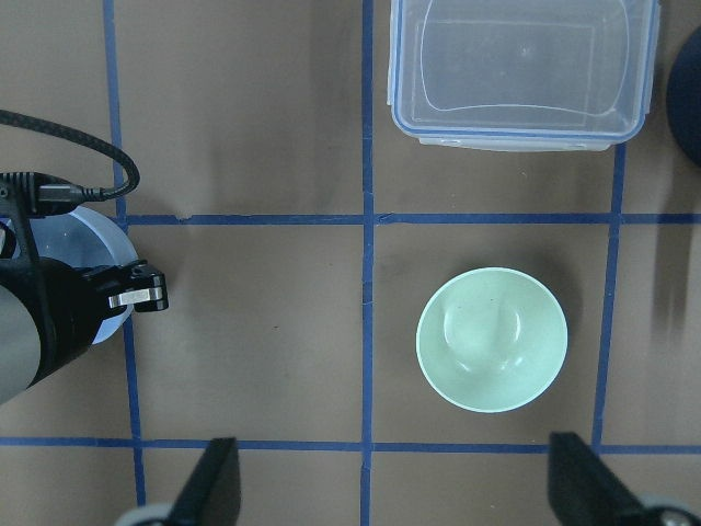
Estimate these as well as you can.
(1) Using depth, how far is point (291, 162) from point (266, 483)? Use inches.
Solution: 13.5 inches
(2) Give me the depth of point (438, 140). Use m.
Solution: 0.422 metres
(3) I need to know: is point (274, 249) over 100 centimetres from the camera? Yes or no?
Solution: no
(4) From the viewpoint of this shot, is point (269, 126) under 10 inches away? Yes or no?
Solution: no
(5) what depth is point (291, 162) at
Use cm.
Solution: 49.5 centimetres
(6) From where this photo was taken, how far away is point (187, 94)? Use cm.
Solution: 48.8 centimetres
